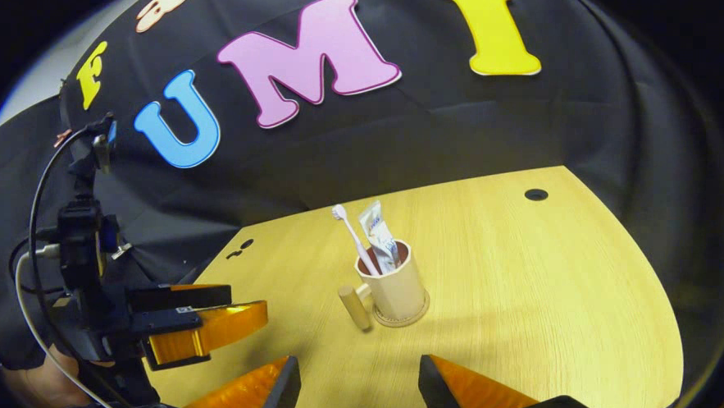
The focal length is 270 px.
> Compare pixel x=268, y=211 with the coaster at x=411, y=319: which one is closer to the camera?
The coaster at x=411, y=319
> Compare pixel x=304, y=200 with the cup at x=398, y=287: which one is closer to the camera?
The cup at x=398, y=287
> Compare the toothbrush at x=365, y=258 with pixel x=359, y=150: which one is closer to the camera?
The toothbrush at x=365, y=258
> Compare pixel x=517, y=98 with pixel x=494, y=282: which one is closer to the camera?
Pixel x=494, y=282
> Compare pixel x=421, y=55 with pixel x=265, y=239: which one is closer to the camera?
Pixel x=421, y=55
